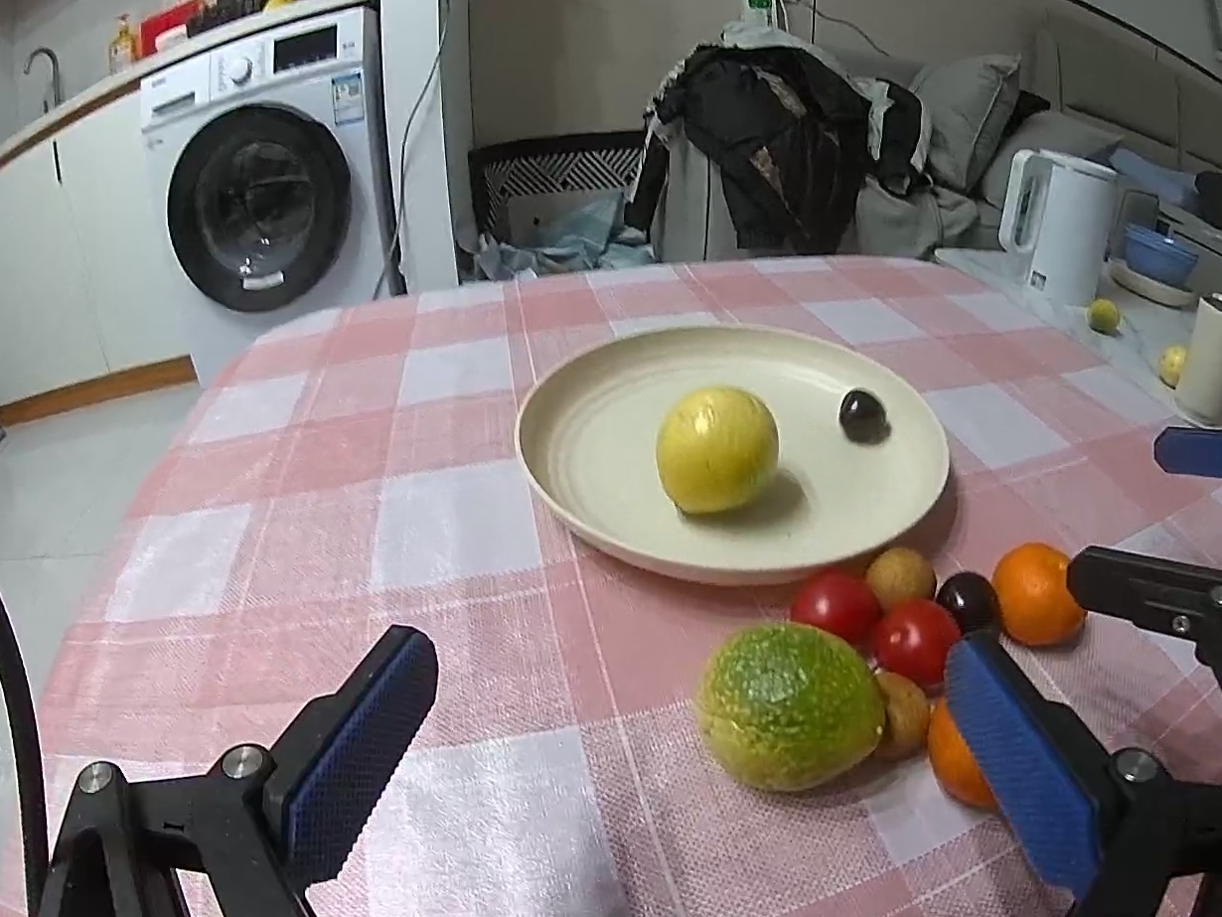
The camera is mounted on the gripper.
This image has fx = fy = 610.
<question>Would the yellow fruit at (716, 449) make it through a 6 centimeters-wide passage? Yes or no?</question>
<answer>Yes.</answer>
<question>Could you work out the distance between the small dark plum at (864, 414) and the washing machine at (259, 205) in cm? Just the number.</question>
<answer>153.6</answer>
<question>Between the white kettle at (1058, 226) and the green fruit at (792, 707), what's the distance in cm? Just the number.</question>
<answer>89.6</answer>
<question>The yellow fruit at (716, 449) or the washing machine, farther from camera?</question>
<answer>washing machine</answer>
